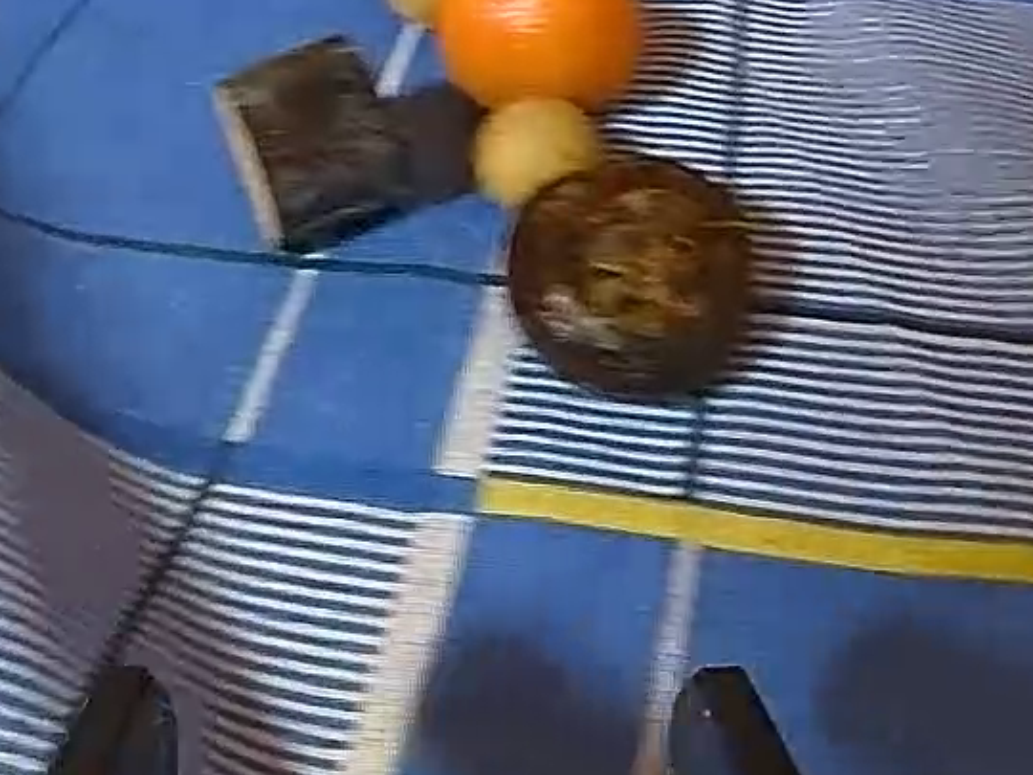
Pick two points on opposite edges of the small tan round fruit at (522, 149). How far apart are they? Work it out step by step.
True size ~ 2.4 cm
Endpoints: (475, 175), (586, 115)
Size in the image = sqrt((586 - 475)**2 + (175 - 115)**2) = 126 px
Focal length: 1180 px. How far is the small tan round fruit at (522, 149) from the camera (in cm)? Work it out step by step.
Depth = focal length * true size / size in the image = 1180 * 2.4 / 126 = 22.5 cm
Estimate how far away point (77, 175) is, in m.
0.252
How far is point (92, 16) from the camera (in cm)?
29.2
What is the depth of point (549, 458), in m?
0.189
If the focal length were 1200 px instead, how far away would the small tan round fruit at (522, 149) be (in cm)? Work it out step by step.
Depth = focal length * true size / size in the image = 1200 * 2.4 / 126 = 22.9 cm
